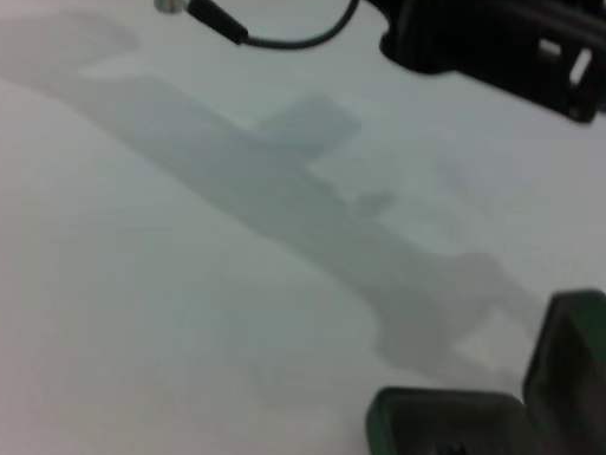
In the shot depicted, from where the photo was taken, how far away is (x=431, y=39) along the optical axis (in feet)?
0.622

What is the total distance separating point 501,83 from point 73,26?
32.1 cm

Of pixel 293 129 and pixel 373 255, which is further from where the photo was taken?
pixel 293 129

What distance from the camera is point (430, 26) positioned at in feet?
0.617

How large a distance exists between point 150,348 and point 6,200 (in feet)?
0.331

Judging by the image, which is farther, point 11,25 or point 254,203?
point 11,25

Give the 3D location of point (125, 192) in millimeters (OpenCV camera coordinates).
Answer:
(-84, -17, 337)

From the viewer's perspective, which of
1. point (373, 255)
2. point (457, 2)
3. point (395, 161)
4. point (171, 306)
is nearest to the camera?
point (457, 2)

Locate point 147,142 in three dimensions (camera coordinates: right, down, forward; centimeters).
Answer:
(-8.0, -4.4, 36.9)

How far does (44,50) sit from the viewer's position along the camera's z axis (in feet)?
1.341

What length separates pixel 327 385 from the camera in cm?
28.3

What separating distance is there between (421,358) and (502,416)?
0.047 metres

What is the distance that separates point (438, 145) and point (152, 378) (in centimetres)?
24.0

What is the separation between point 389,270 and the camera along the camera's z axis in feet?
1.119

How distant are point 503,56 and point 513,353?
0.172 meters

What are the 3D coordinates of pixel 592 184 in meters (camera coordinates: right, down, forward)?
(0.176, -0.026, 0.442)

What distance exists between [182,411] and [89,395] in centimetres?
3.4

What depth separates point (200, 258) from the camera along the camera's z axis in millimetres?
317

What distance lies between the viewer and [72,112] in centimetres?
37.3

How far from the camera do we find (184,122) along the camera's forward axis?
1.280 feet

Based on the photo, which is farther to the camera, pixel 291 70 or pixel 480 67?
pixel 291 70

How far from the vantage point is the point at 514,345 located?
0.325m

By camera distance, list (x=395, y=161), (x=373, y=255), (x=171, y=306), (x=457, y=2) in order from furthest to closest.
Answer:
(x=395, y=161) → (x=373, y=255) → (x=171, y=306) → (x=457, y=2)
